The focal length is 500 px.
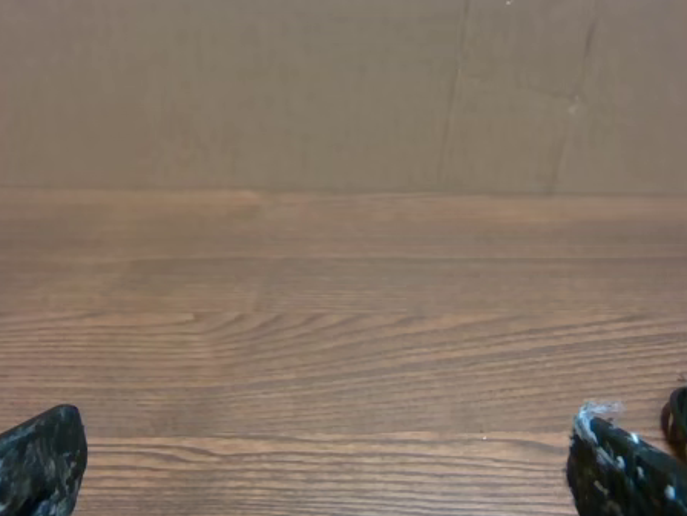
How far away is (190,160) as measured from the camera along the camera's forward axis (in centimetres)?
59.5

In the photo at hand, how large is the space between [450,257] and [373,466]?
253mm

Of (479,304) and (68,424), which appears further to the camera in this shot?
(479,304)

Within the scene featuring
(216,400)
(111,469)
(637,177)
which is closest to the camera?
(111,469)

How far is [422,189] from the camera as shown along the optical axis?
632 mm

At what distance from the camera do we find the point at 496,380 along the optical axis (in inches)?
13.57

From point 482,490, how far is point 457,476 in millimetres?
14

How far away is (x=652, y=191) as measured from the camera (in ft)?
2.135

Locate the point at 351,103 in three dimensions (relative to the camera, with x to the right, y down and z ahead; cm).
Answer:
(1.0, -17.7, 57.3)

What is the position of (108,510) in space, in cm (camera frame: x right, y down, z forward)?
(-12.1, 13.0, 25.1)

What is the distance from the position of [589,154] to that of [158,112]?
0.521 metres

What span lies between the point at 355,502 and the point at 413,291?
0.207 metres

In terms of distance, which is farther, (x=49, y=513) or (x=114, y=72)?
(x=114, y=72)

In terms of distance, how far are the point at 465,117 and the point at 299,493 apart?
467 mm

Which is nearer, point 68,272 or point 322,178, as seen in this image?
point 68,272

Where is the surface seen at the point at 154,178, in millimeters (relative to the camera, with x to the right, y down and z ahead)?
(-232, -97, 604)

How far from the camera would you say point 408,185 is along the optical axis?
2.057 feet

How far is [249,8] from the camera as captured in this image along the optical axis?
51.8cm

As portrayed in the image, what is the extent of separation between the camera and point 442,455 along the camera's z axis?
0.952 feet

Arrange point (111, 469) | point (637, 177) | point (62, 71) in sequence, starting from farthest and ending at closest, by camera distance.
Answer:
point (637, 177), point (62, 71), point (111, 469)

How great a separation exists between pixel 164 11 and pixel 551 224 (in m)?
0.476

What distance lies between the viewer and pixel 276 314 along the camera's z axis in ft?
1.313

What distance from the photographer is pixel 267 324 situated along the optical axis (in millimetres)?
388
